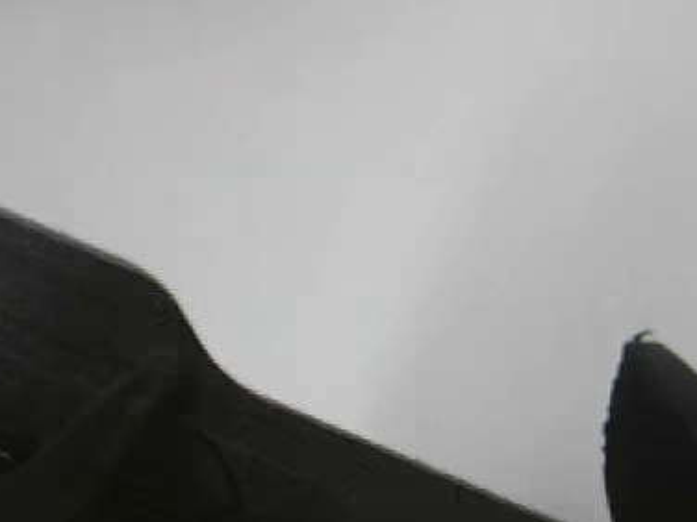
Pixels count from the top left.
Guess how far the surface at [199, 247] is from the lens.
Answer:
The surface at [199, 247] sits about 330 mm away.
Guess how far the surface at [366, 324] is from the lens.
Answer:
The surface at [366, 324] sits about 317 mm away.
Guess how far the surface at [28, 495] is from the lens.
Answer:
The surface at [28, 495] sits about 87 mm away.
Guess how far the surface at [508, 217] is from the lens.
Answer:
The surface at [508, 217] sits about 323 mm away.
Guess how far the surface at [327, 519] is from the lens.
Answer:
The surface at [327, 519] sits about 1061 mm away.
Guess how far the surface at [514, 372] is from the lens.
Answer:
The surface at [514, 372] sits about 308 mm away.
Find the depth of the surface at [303, 367].
Answer:
It's about 315 mm away.
